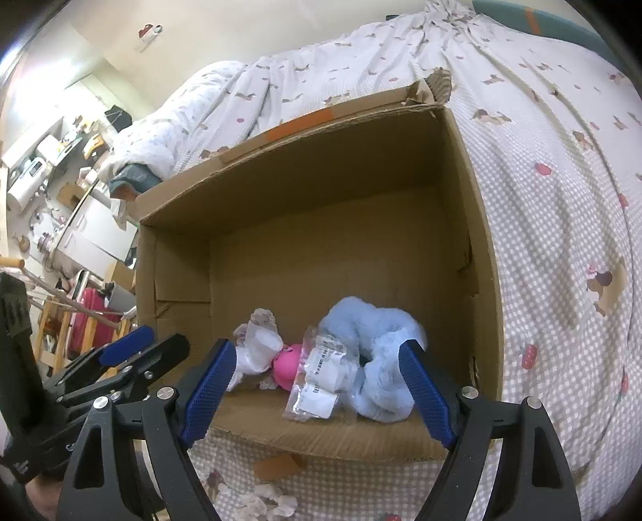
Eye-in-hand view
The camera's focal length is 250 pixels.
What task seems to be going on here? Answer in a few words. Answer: Packing or unpacking a box
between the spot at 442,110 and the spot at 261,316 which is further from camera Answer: the spot at 261,316
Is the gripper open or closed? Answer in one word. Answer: Open
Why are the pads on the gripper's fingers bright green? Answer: They're blue, not green.
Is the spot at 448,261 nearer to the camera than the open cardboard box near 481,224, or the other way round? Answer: the open cardboard box near 481,224
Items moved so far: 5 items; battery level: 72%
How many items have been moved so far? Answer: 5 items
